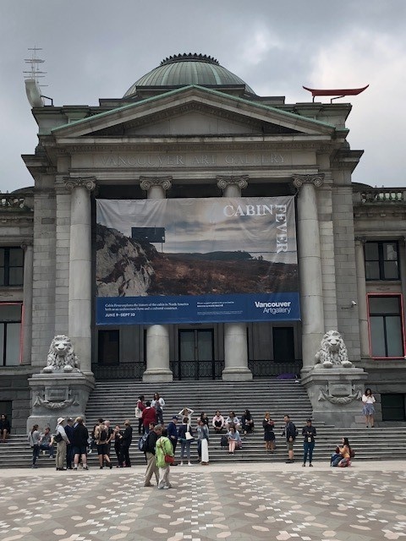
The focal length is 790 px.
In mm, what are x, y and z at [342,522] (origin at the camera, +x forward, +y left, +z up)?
(15938, -2812, -5073)

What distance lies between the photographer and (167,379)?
132ft

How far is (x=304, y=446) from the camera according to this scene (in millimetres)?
29141

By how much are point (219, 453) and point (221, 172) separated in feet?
55.5

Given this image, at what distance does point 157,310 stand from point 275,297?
6.17 meters

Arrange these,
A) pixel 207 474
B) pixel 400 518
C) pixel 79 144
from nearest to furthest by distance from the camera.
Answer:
1. pixel 400 518
2. pixel 207 474
3. pixel 79 144

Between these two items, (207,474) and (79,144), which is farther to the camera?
(79,144)

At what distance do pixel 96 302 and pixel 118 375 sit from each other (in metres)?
5.77

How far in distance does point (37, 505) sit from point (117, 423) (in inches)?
658

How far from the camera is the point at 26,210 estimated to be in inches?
1837

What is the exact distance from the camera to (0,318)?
4678 cm

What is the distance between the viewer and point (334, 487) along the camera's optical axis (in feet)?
71.6

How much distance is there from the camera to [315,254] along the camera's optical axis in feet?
137

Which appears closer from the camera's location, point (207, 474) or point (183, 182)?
point (207, 474)

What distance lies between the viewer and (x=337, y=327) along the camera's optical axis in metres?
43.0

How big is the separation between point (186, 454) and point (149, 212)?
15.0 metres

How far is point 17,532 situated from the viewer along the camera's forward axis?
50.7 ft

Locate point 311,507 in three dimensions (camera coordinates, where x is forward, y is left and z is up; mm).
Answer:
(17953, -2460, -5369)

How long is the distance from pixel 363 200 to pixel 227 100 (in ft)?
36.4

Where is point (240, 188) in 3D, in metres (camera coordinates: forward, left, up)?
(42.81, -2.03, 4.45)

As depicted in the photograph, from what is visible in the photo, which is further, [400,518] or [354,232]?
[354,232]

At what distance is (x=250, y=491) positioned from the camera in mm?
20984

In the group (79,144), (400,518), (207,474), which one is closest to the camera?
(400,518)
